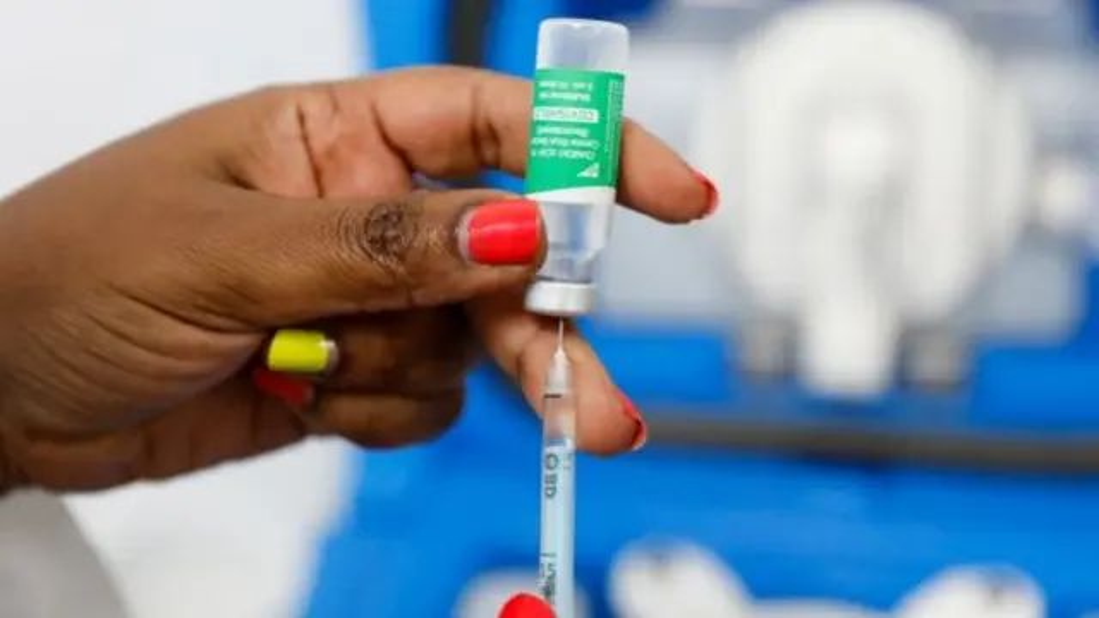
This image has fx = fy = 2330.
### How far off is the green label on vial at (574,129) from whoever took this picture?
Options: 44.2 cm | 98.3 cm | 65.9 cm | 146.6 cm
44.2 cm

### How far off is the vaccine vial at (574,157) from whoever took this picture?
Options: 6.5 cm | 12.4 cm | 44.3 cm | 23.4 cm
44.3 cm

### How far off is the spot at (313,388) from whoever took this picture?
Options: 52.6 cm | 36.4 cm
52.6 cm

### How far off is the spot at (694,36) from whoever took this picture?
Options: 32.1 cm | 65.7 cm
65.7 cm

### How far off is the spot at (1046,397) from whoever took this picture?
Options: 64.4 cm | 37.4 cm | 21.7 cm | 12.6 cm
64.4 cm

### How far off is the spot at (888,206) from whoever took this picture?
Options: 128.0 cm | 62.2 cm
62.2 cm

